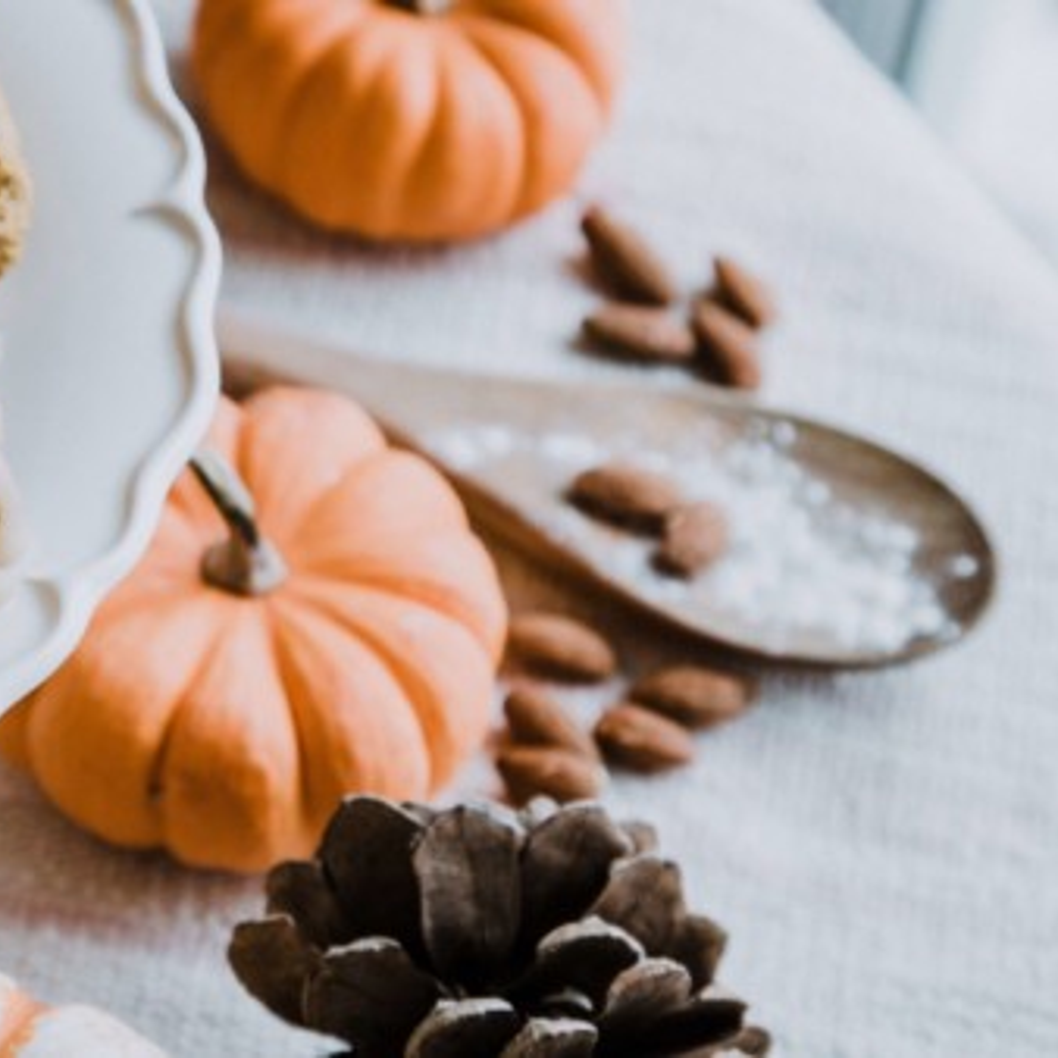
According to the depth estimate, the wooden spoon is 66cm from the camera.
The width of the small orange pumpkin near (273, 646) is 8cm.
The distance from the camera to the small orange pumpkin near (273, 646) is 61cm.
